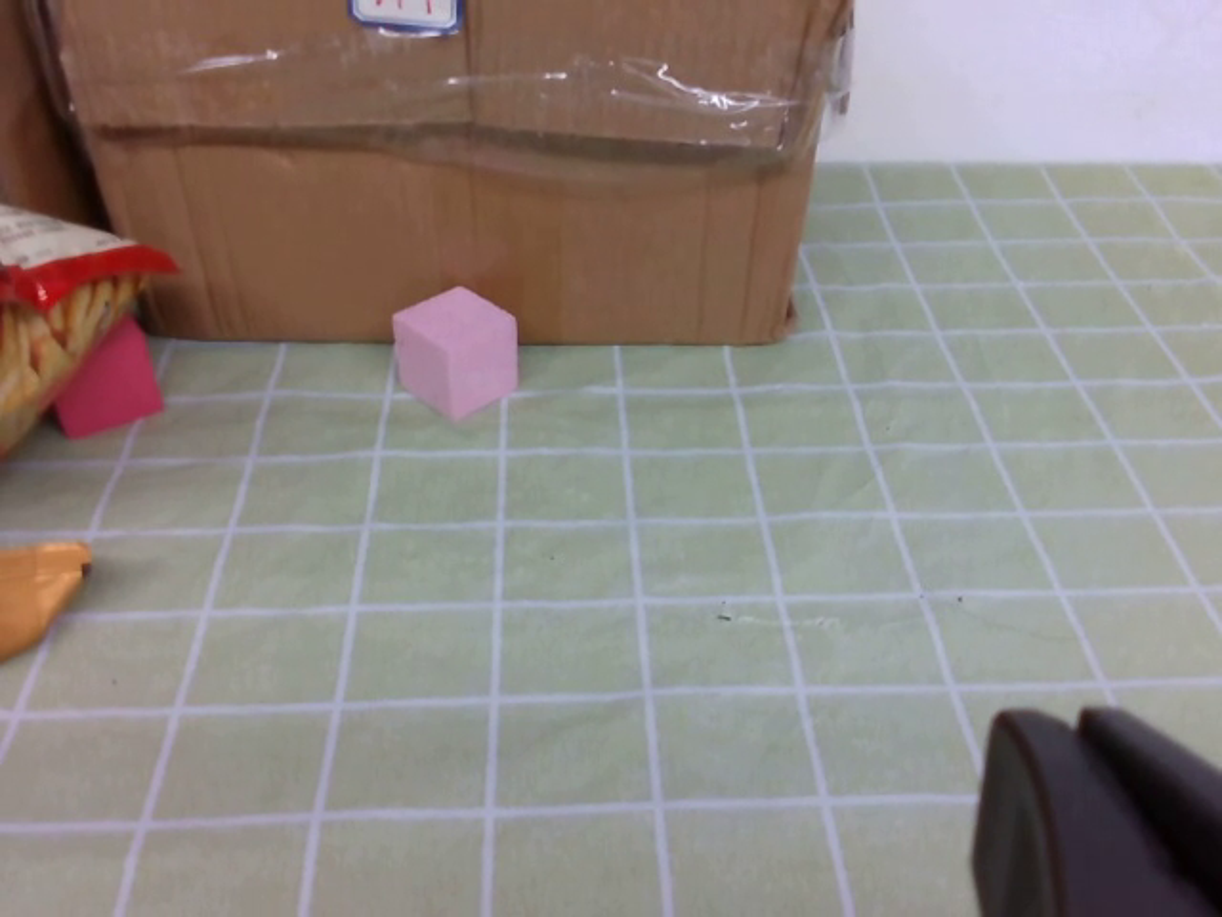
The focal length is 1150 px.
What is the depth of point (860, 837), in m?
0.34
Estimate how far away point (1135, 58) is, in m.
0.62
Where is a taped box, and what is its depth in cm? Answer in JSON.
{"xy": [459, 213], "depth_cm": 46.6}
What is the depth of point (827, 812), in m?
0.34
